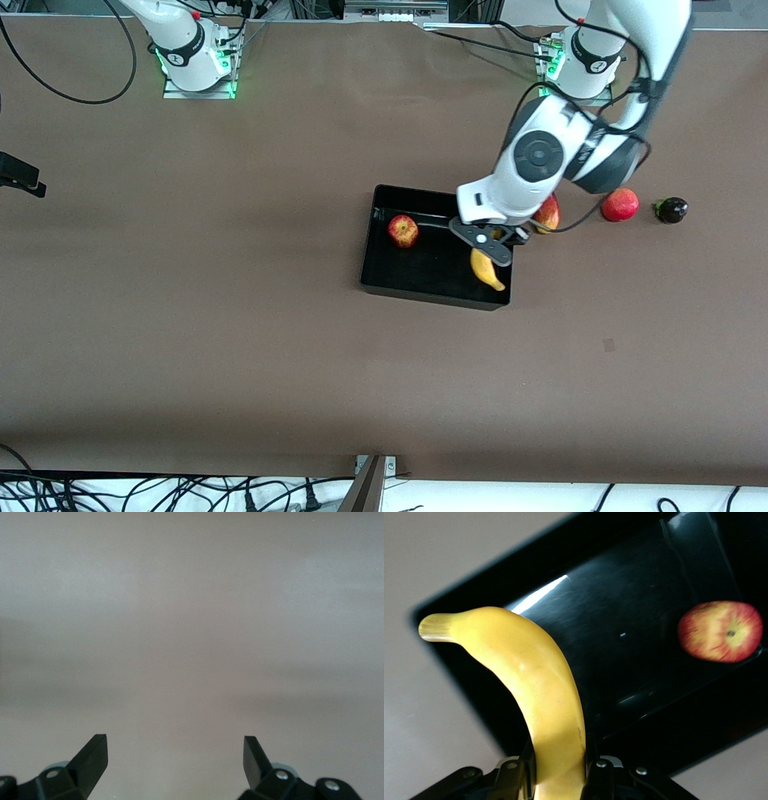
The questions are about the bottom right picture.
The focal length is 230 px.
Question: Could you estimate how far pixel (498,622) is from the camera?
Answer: 13.5 centimetres

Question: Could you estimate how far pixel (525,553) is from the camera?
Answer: 18.5 centimetres

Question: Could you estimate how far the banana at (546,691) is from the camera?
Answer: 13.4 centimetres

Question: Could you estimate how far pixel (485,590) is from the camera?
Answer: 21.4 centimetres

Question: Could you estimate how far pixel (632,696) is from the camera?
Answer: 30.4 centimetres

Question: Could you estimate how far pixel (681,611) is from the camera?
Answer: 28.6 centimetres

